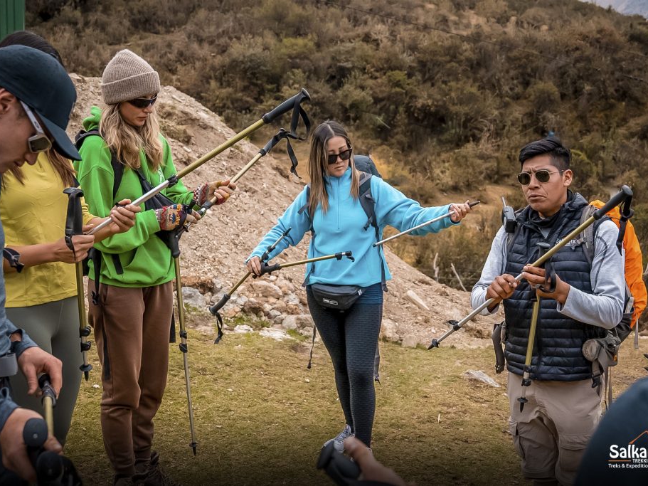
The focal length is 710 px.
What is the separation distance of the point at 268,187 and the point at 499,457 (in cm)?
654

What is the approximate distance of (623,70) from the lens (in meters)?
23.4

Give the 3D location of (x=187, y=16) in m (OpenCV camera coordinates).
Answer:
(-4.91, -8.16, 25.59)

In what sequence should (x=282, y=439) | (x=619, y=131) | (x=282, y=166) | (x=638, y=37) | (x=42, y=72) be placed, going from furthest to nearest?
(x=638, y=37), (x=619, y=131), (x=282, y=166), (x=282, y=439), (x=42, y=72)

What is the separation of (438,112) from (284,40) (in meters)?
5.38

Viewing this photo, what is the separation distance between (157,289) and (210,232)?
5.37m

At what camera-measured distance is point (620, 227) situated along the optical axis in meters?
3.20

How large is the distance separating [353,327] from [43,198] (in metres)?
1.83

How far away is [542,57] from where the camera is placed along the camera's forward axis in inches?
951

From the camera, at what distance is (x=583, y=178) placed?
19.1 metres

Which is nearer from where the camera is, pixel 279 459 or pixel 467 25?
pixel 279 459

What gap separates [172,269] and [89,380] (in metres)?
2.14

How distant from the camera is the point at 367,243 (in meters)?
4.21

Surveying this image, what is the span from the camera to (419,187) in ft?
59.2

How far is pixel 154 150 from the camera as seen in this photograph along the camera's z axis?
11.8ft

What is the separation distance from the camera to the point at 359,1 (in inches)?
1093

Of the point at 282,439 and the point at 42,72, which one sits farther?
the point at 282,439

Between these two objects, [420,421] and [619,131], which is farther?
[619,131]

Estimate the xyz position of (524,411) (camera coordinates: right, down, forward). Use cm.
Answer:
(97, 81, 341)

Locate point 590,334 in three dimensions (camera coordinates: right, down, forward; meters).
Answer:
(1.23, 0.42, 3.27)

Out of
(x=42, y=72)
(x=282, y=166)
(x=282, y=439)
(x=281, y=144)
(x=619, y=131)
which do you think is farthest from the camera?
(x=619, y=131)

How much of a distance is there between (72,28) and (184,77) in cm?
434

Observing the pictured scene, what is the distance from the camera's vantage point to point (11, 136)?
2085 millimetres
